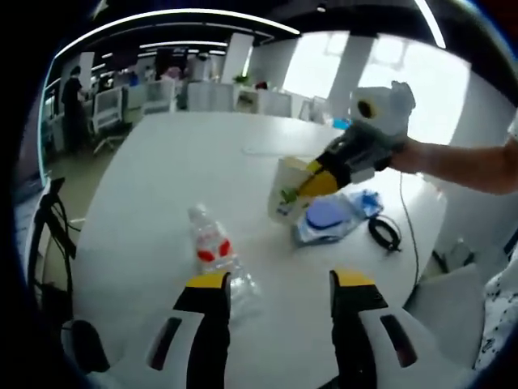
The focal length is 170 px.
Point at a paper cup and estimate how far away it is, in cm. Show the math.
Pixel: (286, 206)
Edge pixels: (283, 223), (300, 160)
Span in pixels = sqrt((300 - 283)^2 + (223 - 160)^2) = 65 px
Real span: about 9.3 cm
Distance = focal length * real span / span in pixels = 170 * 9.3 / 65 = 24.3 cm
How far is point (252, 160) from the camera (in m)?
0.504
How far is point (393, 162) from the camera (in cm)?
21.0
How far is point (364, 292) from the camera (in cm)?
7.7
